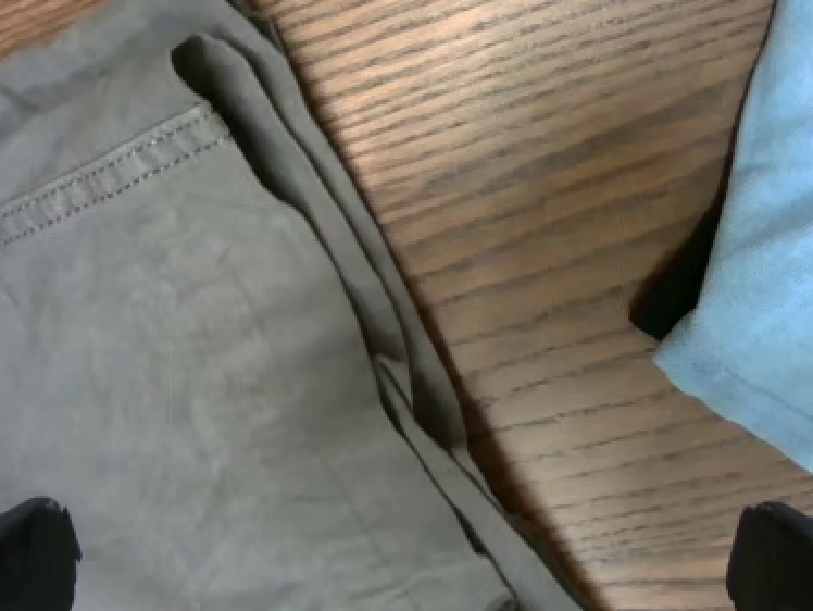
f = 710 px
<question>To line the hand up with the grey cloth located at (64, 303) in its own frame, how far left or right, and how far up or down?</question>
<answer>left 10.5 cm and down 2.5 cm</answer>
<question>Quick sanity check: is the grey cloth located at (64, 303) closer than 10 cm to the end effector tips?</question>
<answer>no</answer>
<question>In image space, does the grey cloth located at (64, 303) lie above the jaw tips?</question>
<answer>yes</answer>
